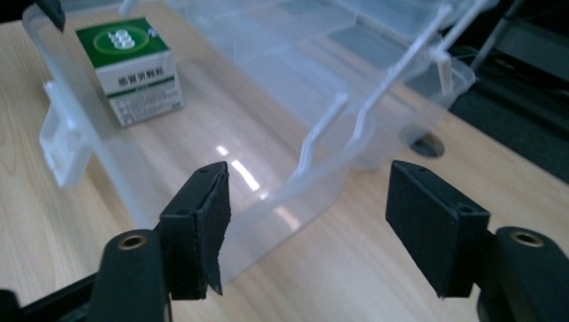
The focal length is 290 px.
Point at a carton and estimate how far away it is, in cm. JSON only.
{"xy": [130, 63], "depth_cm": 28.7}
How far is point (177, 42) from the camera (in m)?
0.459
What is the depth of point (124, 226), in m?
0.262
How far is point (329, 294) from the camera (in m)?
0.241
